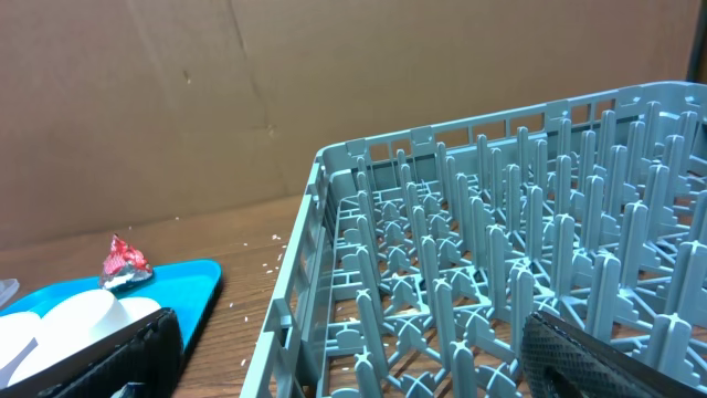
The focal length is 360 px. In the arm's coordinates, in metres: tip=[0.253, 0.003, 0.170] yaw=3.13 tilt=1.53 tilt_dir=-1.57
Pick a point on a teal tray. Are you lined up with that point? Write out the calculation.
Teal tray: pixel (182, 286)
Where the gripper would land if it went straight down: below the image
Offset right in the image ≈ -0.256 m
Offset up in the image ≈ 0.281 m
Image right, in the arm's axes = (cos(yaw), sin(yaw)) = (cos(3.13), sin(3.13)) = (-1.000, 0.012)
Image up, in the arm's axes = (-sin(yaw), cos(yaw)) = (-0.012, -1.000)
Move = offset right × image right + offset up × image up = -0.256 × (-1.000, 0.012) + 0.281 × (-0.012, -1.000) = (0.253, -0.284) m
Target = tip + move = (0.253, 0.003) + (0.253, -0.284) = (0.506, -0.281) m
Length of the move = √(0.253² + (-0.284)²) = 0.380 m
Lined up (within 0.02 m)? 0.380 ≥ 0.02, so no
